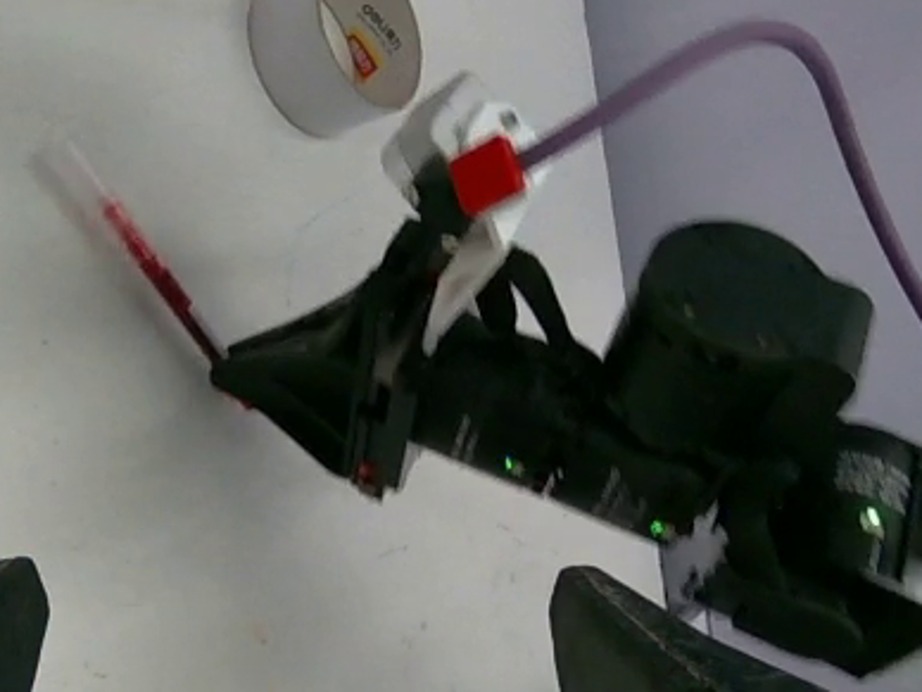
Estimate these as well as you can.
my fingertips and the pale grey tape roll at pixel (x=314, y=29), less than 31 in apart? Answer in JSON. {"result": true}
